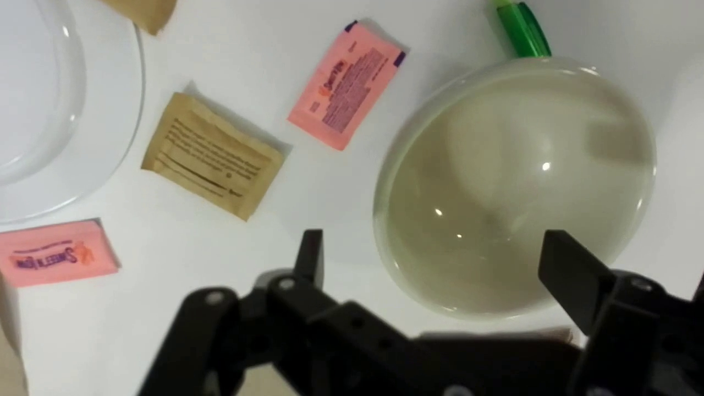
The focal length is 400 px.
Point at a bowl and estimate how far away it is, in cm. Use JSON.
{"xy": [522, 165], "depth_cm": 24.0}
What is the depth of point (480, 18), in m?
0.205
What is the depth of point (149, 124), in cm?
20.3
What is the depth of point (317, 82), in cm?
20.6
